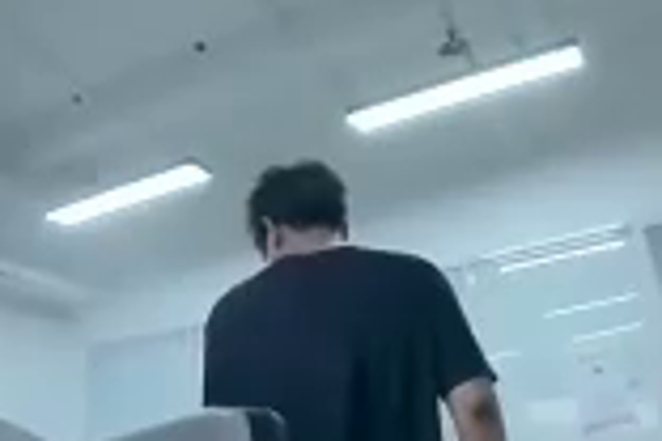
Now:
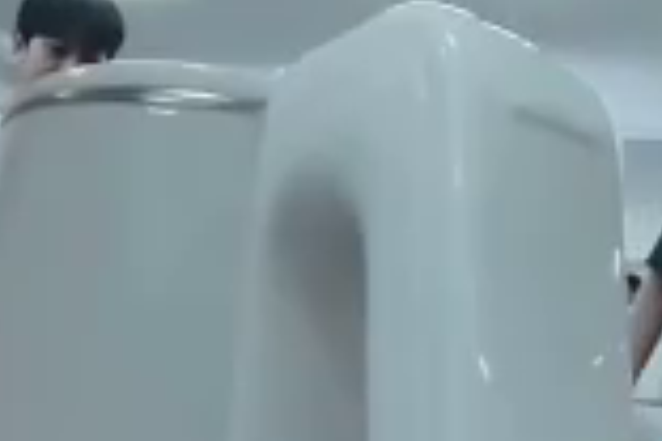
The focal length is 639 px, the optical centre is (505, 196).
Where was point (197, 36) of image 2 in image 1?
[219, 232]
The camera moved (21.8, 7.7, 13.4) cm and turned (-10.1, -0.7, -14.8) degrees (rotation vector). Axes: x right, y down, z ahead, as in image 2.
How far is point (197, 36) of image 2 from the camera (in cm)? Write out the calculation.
Same point in image 1: (219, 232)
Lens distortion: too large to triangulate
Depth by eye ≈ 455.7 cm
